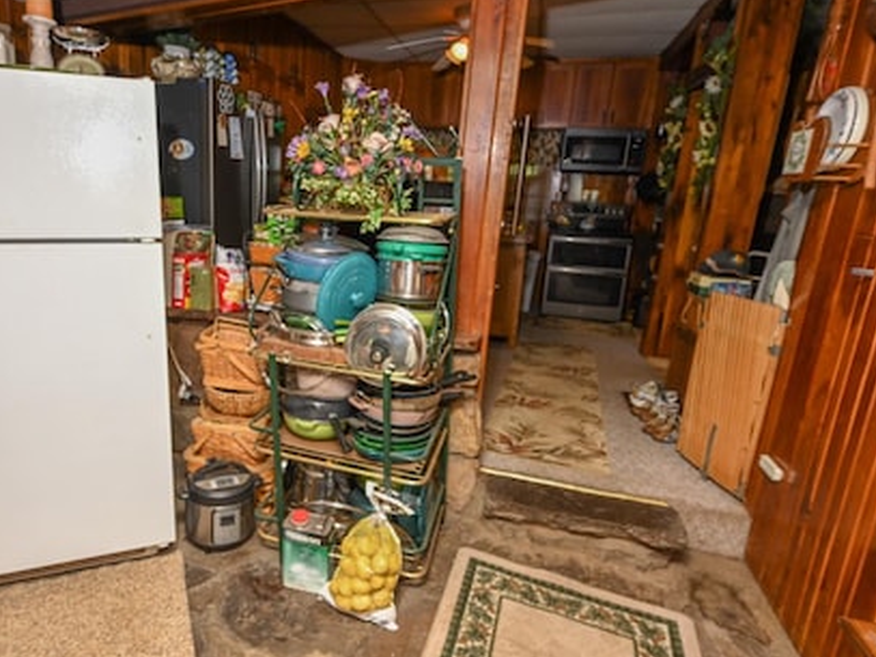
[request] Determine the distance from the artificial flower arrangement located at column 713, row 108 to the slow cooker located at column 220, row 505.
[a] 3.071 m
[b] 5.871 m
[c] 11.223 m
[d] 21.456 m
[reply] [a] 3.071 m
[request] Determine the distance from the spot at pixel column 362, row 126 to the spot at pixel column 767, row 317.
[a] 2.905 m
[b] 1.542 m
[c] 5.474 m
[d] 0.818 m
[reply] [b] 1.542 m
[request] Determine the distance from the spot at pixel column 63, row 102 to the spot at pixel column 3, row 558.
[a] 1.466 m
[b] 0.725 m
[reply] [a] 1.466 m
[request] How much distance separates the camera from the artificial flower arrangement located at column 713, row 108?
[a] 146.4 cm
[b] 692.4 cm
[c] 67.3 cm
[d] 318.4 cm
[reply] [d] 318.4 cm
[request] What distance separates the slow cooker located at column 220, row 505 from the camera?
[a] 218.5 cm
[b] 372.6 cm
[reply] [a] 218.5 cm
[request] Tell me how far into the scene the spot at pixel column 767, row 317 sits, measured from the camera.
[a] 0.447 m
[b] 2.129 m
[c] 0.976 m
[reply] [b] 2.129 m
